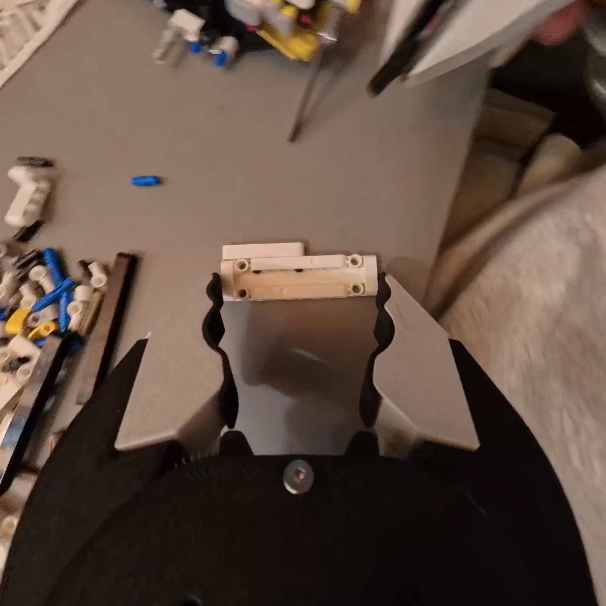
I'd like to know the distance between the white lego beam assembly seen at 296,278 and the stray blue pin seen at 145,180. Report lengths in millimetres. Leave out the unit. 108
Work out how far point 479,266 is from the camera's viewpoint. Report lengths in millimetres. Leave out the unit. 151
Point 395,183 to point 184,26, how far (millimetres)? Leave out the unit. 157
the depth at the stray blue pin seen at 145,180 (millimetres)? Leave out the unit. 152
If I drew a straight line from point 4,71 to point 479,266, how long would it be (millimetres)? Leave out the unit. 322
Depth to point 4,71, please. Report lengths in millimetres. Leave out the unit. 162
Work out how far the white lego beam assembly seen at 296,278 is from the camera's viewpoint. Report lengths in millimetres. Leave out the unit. 146
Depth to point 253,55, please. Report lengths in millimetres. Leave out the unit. 164
